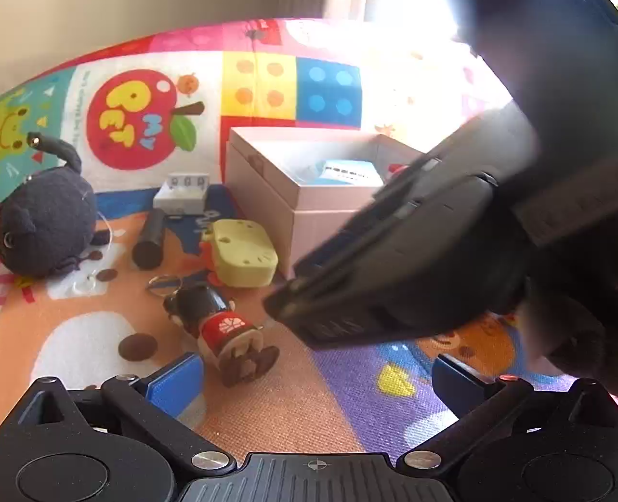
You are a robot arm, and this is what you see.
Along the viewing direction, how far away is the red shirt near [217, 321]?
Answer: approx. 16.9 centimetres
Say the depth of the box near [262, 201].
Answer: approx. 28.0 centimetres
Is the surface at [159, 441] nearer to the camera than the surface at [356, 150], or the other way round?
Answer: the surface at [159, 441]
